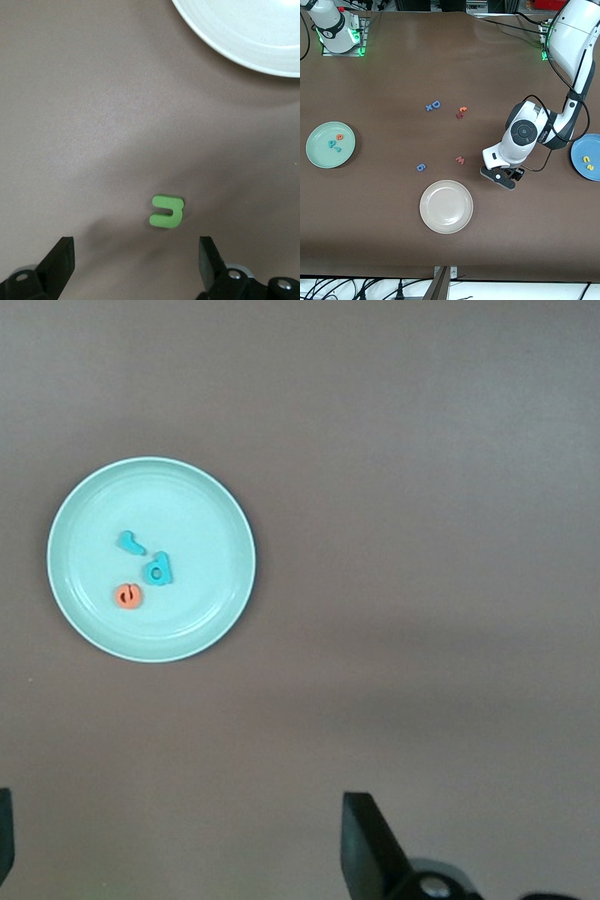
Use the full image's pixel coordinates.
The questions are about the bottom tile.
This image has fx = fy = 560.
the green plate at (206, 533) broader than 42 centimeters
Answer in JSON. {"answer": false}
